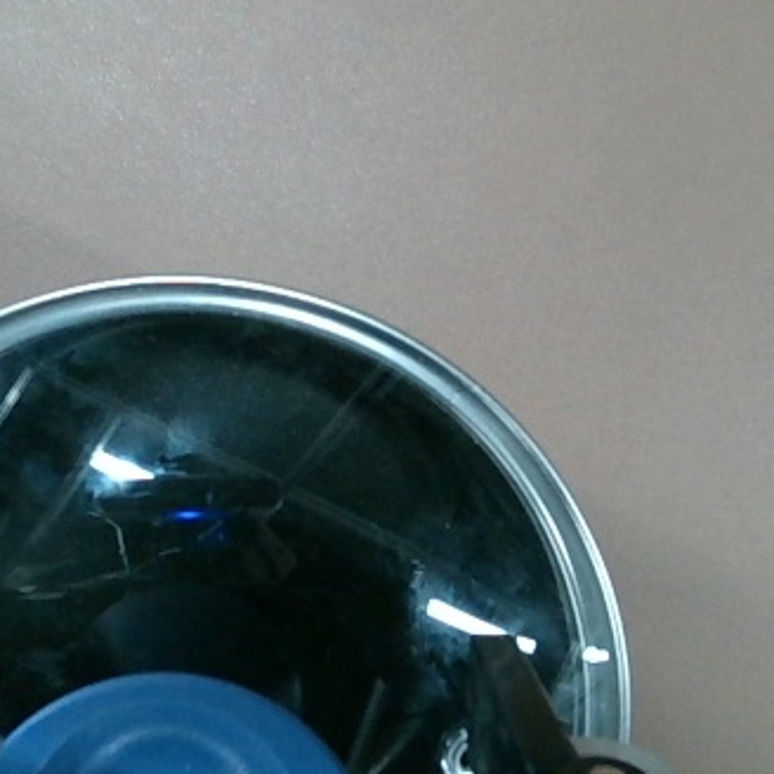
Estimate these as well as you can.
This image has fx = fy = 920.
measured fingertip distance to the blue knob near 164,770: 0.03 m
